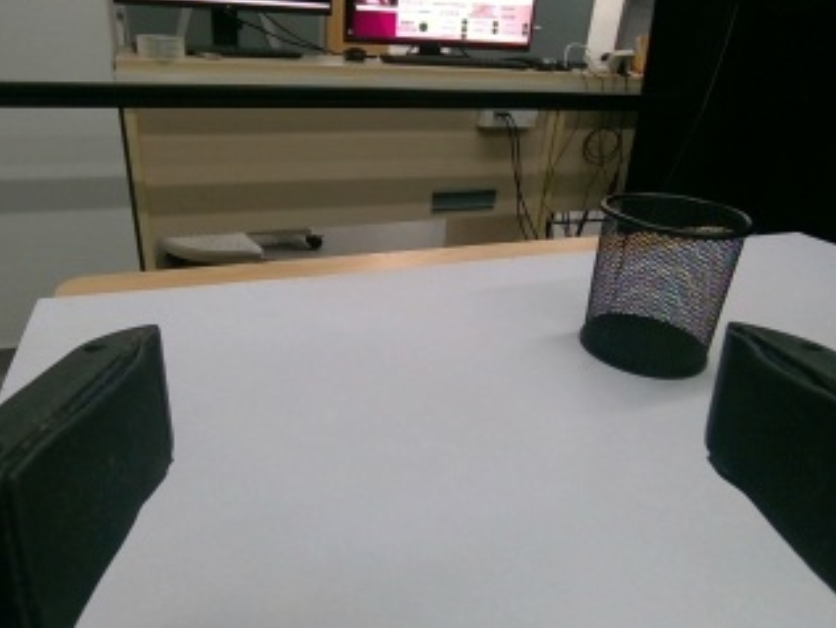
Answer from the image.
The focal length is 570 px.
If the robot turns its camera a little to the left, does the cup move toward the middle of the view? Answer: no
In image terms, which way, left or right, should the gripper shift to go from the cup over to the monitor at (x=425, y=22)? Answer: left
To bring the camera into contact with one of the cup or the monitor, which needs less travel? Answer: the cup
